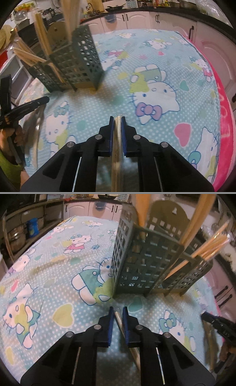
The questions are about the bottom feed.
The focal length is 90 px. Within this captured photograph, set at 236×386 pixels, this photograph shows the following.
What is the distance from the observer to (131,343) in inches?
2.50

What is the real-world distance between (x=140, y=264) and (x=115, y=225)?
1.337ft

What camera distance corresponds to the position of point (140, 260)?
0.298 feet

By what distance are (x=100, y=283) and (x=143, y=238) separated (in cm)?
9.8

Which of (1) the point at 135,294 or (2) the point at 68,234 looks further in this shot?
(2) the point at 68,234

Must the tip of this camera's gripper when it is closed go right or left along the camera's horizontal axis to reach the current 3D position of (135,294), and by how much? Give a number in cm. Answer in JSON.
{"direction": "right", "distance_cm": 3.0}

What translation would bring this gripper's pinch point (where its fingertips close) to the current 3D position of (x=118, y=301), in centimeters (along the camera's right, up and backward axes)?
(0.1, 1.5, -0.4)

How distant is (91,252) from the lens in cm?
18.8

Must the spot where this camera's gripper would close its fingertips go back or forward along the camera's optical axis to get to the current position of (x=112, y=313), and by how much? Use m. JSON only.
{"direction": "back", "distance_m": 0.022}

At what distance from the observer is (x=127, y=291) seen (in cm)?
14.1

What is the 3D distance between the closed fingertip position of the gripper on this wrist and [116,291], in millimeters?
30

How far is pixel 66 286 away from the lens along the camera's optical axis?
0.411 ft

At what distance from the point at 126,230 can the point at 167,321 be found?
5.77 inches

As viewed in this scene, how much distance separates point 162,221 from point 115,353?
0.204 metres

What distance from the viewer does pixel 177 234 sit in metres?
0.123

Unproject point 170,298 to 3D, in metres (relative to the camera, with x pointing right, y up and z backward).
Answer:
(0.109, -0.022, -0.163)

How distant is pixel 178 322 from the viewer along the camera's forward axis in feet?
0.438

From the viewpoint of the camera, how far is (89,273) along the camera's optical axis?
14.7cm

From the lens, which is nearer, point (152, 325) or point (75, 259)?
point (152, 325)

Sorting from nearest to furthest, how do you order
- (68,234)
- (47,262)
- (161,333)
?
(161,333) < (47,262) < (68,234)

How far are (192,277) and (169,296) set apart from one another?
0.206 ft

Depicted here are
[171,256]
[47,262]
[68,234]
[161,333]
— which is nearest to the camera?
[171,256]

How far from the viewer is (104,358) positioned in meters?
0.083

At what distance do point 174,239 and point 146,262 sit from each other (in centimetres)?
4.1

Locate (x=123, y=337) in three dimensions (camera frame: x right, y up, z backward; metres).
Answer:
(0.007, -0.063, -0.104)

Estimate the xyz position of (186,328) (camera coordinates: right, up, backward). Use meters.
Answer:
(0.136, -0.080, -0.127)
